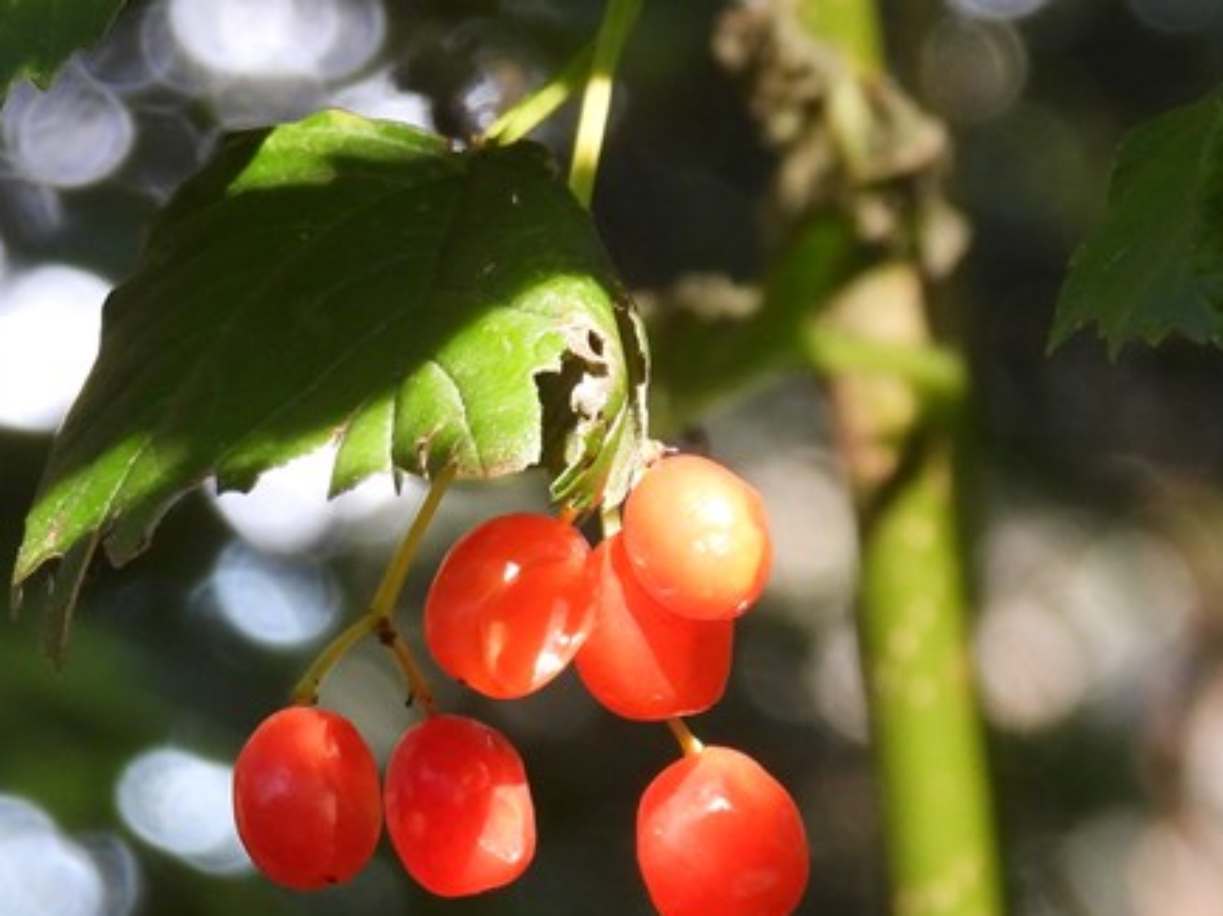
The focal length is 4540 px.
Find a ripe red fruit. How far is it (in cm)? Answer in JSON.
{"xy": [719, 846], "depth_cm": 23.3}
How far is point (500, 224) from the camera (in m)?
0.212
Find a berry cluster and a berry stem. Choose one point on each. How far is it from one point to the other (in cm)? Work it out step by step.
Berry cluster: at (517, 649), depth ≈ 22.4 cm
Berry stem: at (381, 610), depth ≈ 22.7 cm
Difference in the image plane ≈ 0.7 cm
Depth difference = 22.7 - 22.4 = 0.3 cm
Total distance = √(difference in the image plane² + depth difference²) = √(0.7² + 0.3²) = 0.8 cm
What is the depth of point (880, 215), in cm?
27.1
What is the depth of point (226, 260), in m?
0.217
